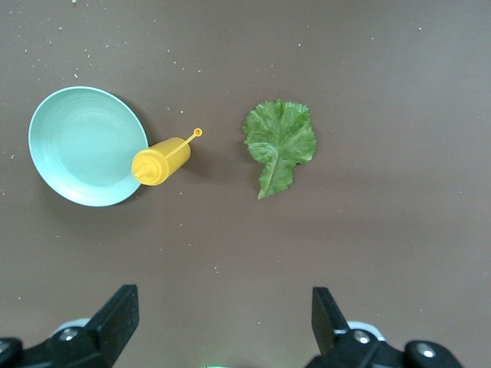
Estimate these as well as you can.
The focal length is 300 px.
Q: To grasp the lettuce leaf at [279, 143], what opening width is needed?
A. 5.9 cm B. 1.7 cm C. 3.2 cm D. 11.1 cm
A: D. 11.1 cm
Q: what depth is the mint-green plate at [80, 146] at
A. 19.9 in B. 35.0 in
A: A. 19.9 in
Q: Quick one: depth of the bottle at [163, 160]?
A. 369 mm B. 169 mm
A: A. 369 mm
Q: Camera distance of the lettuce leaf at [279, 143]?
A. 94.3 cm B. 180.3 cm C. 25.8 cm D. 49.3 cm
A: D. 49.3 cm
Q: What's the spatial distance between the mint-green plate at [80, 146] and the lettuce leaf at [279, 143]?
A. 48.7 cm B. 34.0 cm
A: B. 34.0 cm
